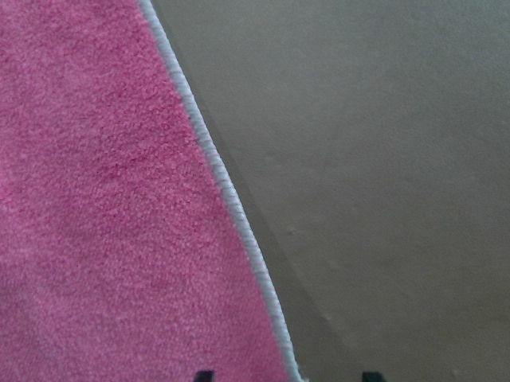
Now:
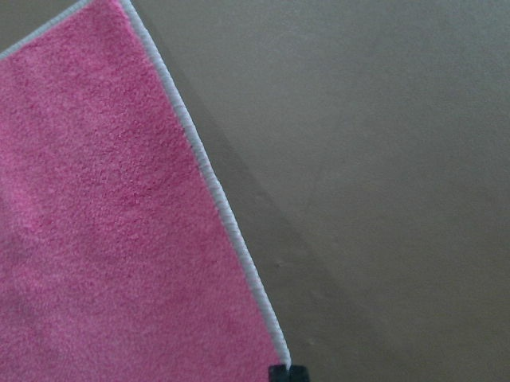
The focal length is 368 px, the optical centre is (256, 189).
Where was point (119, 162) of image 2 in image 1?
[101, 128]
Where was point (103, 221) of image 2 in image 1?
[79, 193]
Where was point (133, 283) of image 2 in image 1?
[109, 264]
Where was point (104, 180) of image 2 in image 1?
[83, 147]
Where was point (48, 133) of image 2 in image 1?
[23, 91]
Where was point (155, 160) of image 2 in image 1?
[142, 128]
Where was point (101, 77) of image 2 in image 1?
[85, 31]
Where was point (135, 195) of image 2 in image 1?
[116, 166]
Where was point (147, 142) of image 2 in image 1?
[133, 108]
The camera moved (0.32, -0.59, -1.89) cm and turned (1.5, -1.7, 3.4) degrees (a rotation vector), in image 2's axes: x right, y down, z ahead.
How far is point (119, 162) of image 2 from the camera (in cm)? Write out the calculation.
Same point in image 1: (101, 128)
Lens distortion: small
Without the rotation = (101, 128) rotated by (-1.5, 1.7, -3.4) degrees = (111, 147)
Disparity in y = 147 - 162 = -15 px
Pixels from centre = 147 - 189 = -42 px
Depth = (focal length * move down - pixels from centre * move ahead) / disparity = (368 * (-0.59) - (-42) * (-1.89)) / (-15) = (-217.12 - 79.38) / (-15) = -296.5 / (-15) = 19.8 cm
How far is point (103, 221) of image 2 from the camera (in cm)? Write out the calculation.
Same point in image 1: (79, 193)
Lens distortion: small
Without the rotation = (79, 193) rotated by (-1.5, 1.7, -3.4) degrees = (93, 213)
Disparity in x = 93 - 103 = -10 px
Pixels from centre = 93 - 256 = -163 px
Depth = (focal length * move right - pixels from centre * move ahead) / disparity = (368 * 0.32 - (-163) * (-1.89)) / (-10) = (117.76 - 308.07) / (-10) = -190.31 / (-10) = 19.0 cm
